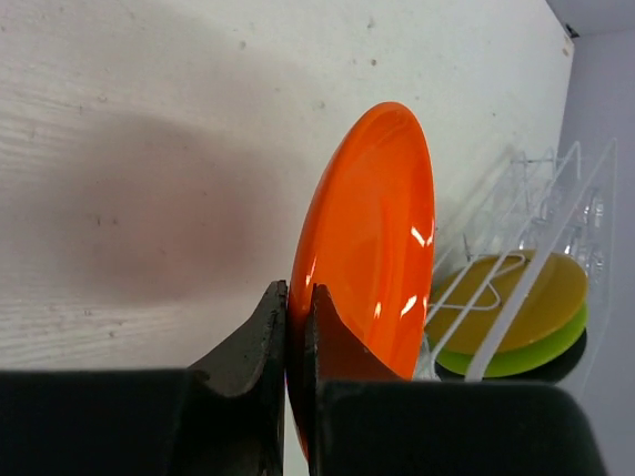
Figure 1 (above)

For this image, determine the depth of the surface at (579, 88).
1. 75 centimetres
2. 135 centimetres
1. 75 centimetres
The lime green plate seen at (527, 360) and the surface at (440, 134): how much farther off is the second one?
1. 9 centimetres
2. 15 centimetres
1. 9 centimetres
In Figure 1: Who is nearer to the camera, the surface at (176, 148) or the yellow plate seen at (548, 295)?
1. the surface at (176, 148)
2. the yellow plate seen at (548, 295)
1. the surface at (176, 148)
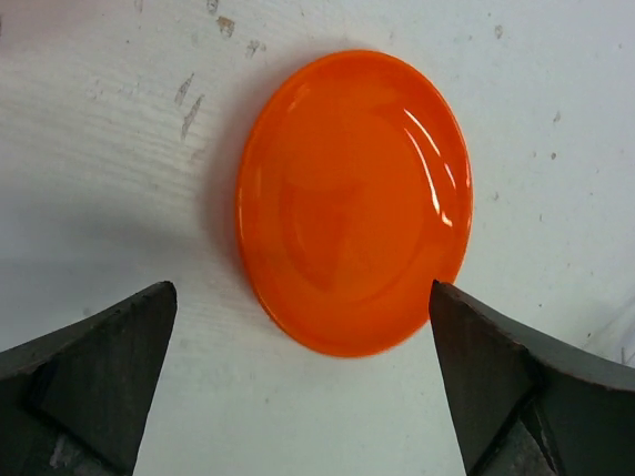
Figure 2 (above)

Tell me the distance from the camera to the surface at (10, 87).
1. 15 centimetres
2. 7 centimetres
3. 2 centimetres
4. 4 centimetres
1. 15 centimetres
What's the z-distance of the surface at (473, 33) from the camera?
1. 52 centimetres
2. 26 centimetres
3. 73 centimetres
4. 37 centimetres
2. 26 centimetres
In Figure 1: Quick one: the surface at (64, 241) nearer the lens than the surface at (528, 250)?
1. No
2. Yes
2. Yes
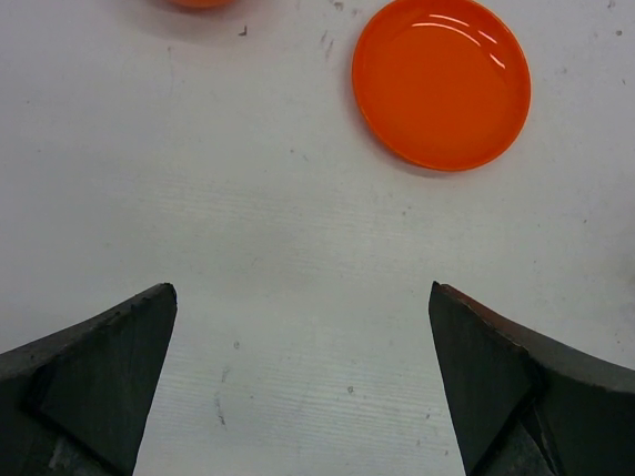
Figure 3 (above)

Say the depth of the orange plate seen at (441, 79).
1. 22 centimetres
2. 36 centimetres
2. 36 centimetres
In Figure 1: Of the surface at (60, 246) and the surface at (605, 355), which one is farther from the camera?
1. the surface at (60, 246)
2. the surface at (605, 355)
2. the surface at (605, 355)
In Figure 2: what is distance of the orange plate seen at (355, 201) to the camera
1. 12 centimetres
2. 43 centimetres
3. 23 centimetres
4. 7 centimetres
3. 23 centimetres
